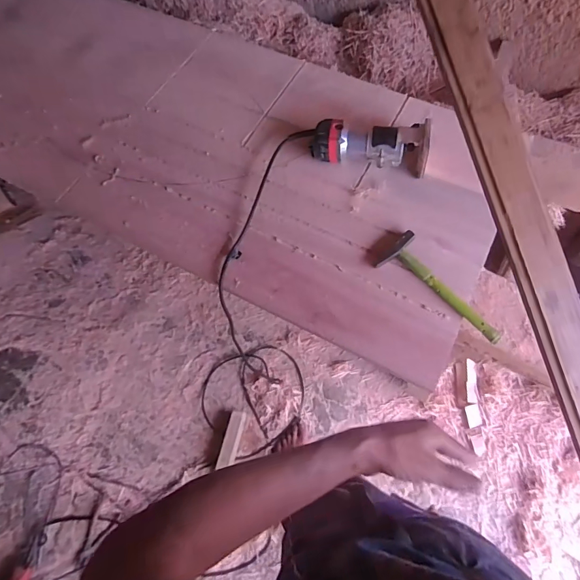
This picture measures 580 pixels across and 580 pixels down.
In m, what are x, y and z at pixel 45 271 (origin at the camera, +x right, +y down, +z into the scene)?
(-0.911, -0.085, 1.652)

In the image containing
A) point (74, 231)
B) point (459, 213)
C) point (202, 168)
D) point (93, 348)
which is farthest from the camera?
point (74, 231)

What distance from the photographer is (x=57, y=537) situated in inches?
50.57

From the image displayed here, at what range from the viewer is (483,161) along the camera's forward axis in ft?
1.236

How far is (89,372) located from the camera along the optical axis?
1.462m

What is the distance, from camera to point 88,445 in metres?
1.383

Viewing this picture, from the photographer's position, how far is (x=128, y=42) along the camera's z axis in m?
1.001

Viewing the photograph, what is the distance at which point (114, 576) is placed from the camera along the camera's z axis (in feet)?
1.207

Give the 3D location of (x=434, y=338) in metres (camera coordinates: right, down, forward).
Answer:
(0.238, 0.076, 0.652)

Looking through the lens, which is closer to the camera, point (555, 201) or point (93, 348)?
point (555, 201)

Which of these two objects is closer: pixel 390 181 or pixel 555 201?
pixel 390 181

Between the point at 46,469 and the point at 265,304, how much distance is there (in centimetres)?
104.9

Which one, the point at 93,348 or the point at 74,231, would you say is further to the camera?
the point at 74,231

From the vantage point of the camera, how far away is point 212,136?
86.7 cm

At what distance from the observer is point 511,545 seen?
1.155 meters

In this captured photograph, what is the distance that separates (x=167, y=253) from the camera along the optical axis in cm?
76.9

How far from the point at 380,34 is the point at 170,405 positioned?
4.144 ft

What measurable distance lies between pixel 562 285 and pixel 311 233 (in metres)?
0.453

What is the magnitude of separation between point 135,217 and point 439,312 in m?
0.592

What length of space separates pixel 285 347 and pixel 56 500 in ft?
2.560

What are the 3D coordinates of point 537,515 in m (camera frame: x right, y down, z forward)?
(0.722, 0.643, 1.165)

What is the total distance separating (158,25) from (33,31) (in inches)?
12.33

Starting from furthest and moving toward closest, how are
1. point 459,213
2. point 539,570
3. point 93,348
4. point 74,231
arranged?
1. point 74,231
2. point 93,348
3. point 539,570
4. point 459,213
